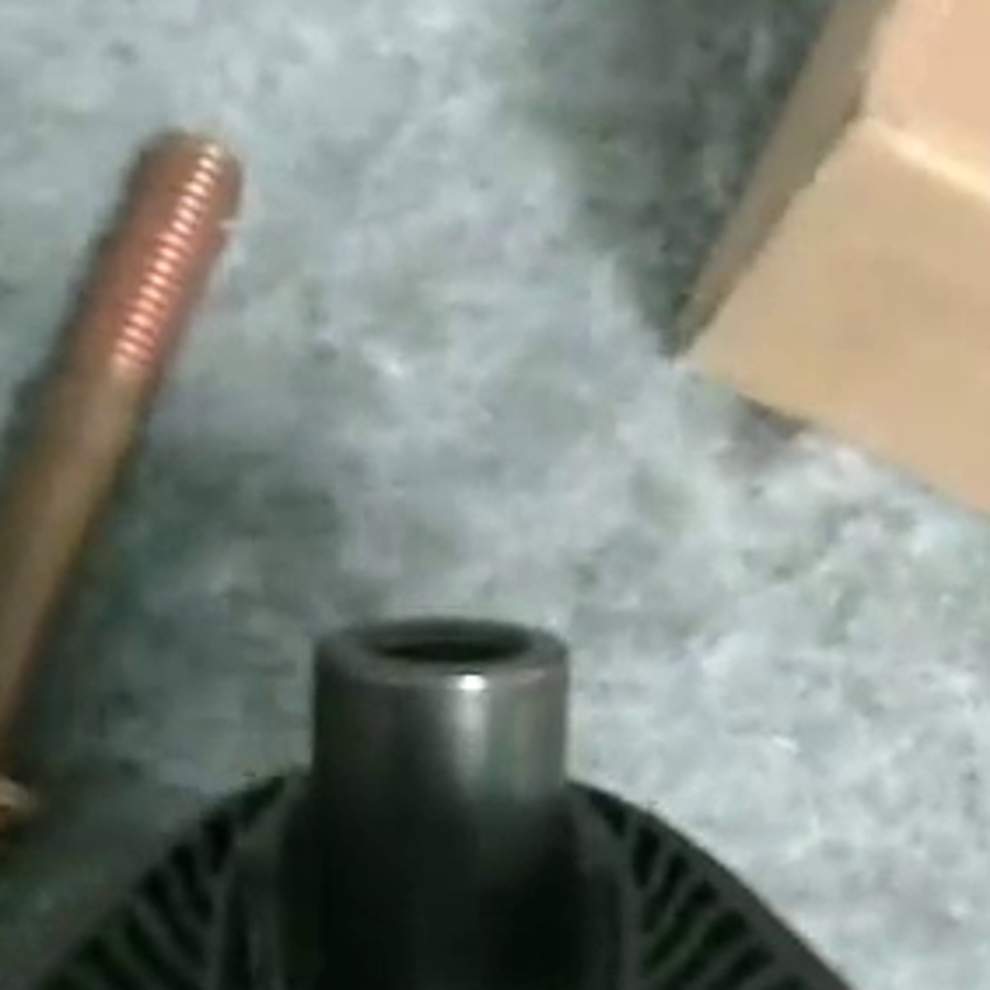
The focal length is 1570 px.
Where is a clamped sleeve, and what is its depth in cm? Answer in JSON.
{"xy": [435, 718], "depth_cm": 10.8}
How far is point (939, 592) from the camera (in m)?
0.159
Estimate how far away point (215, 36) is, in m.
0.162
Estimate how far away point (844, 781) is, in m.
0.152
